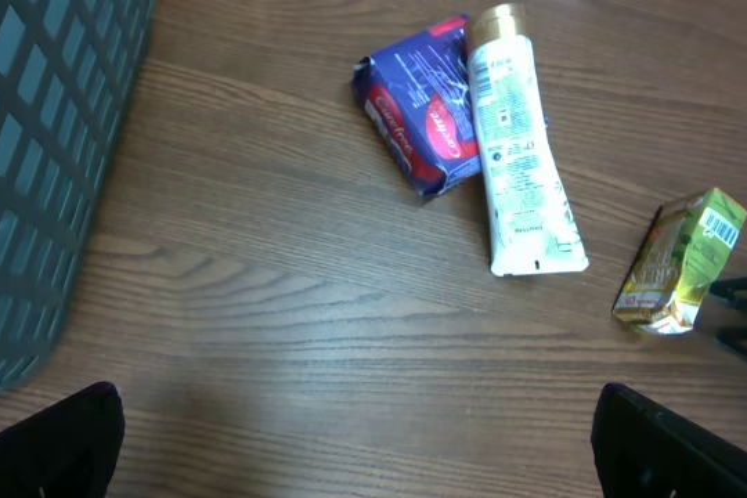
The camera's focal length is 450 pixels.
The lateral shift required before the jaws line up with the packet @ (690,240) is 29cm to the right.
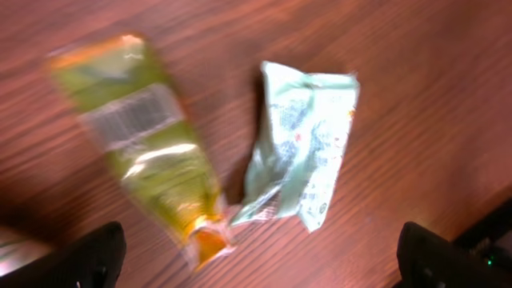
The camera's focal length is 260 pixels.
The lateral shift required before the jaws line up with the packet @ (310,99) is 4cm to the right.
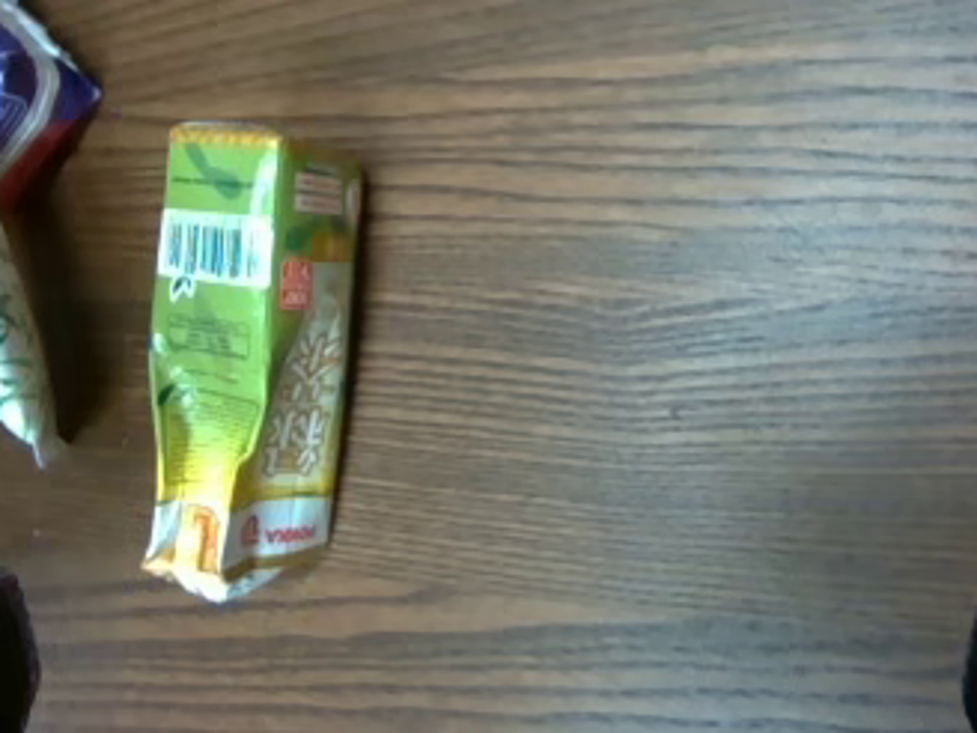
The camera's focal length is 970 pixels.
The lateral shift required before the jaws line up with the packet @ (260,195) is 7cm to the left.
